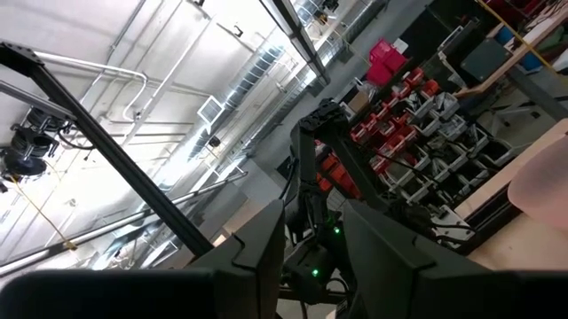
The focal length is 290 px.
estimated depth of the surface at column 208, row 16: 305.8 cm
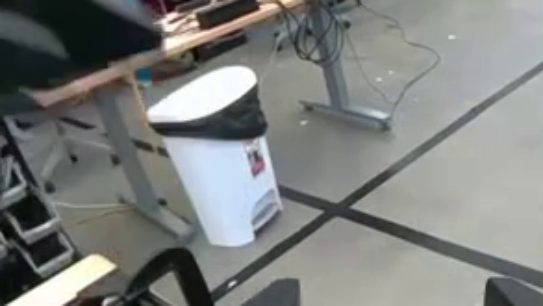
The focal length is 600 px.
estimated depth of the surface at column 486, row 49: 370.6 cm
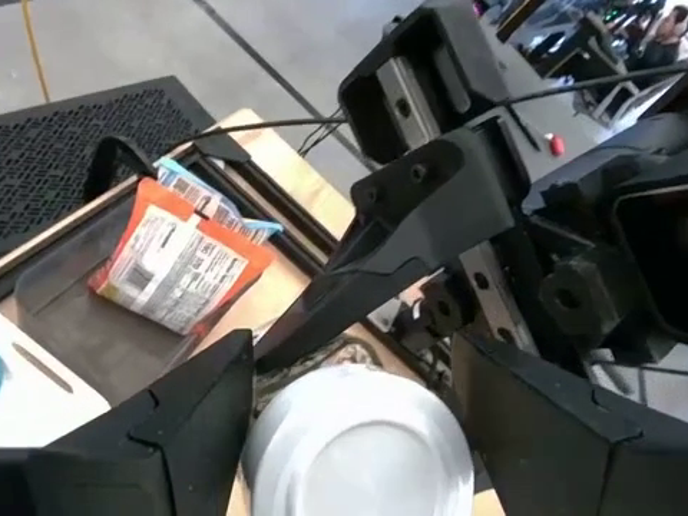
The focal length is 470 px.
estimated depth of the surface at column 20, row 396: 32.0 cm
